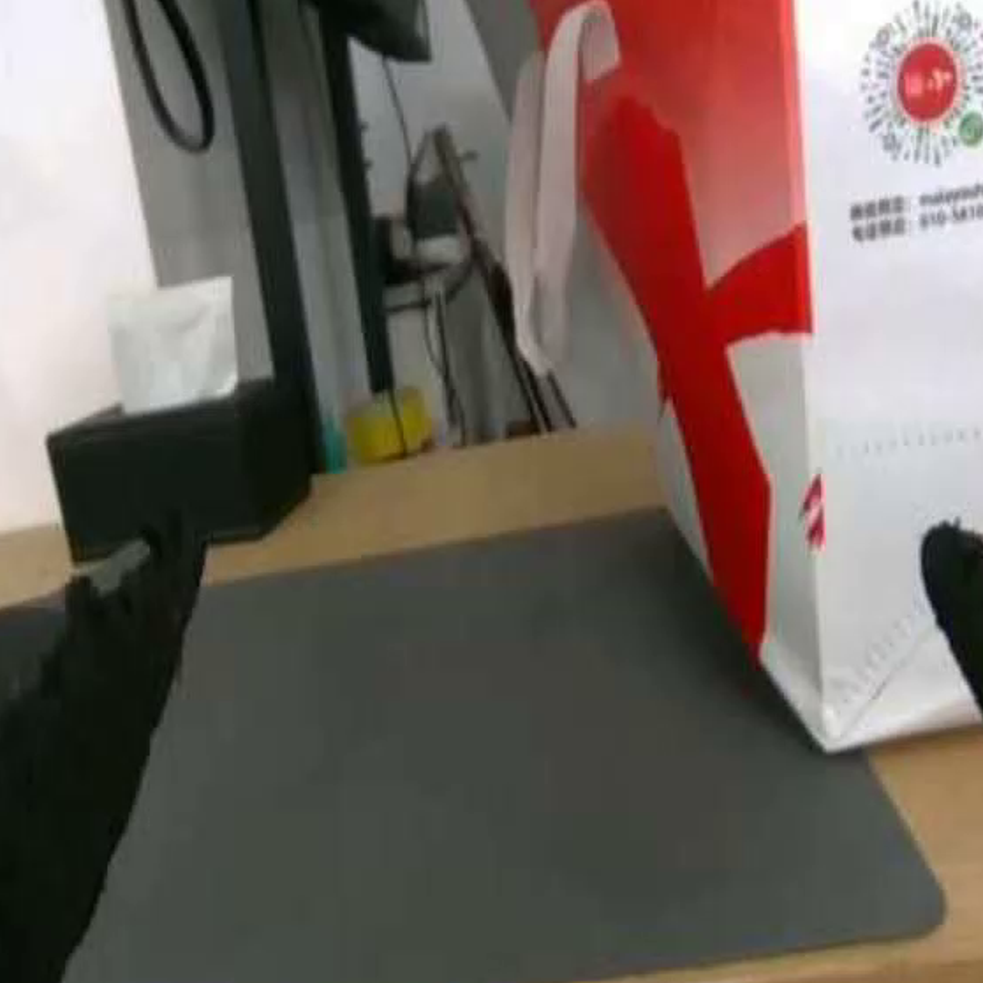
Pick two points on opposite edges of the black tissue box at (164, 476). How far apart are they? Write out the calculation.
True size ≈ 23.4 cm
Edge pixels: (58, 497), (311, 448)
Size in pixels = √((311 − 58)² + (497 − 448)²) = 258 px
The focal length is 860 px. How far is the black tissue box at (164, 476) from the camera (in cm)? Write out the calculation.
Depth = focal length × true size / size in pixels = 860 × 23.4 / 258 = 78.0 cm
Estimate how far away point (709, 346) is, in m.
0.364
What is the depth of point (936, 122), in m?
0.312
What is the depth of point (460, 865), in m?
0.355
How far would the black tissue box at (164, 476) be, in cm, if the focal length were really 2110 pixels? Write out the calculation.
Depth = focal length × true size / size in pixels = 2110 × 23.4 / 258 = 191.4 cm
